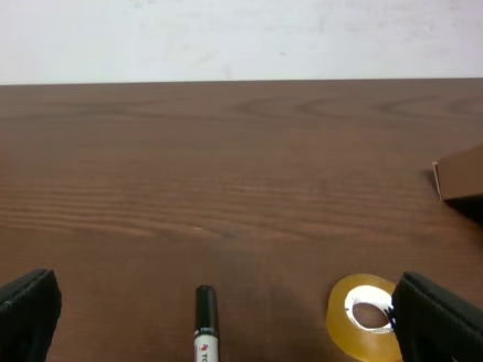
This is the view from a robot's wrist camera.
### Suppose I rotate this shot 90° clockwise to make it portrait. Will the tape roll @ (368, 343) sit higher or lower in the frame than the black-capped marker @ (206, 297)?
lower

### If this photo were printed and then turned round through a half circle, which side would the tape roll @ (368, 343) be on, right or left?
left

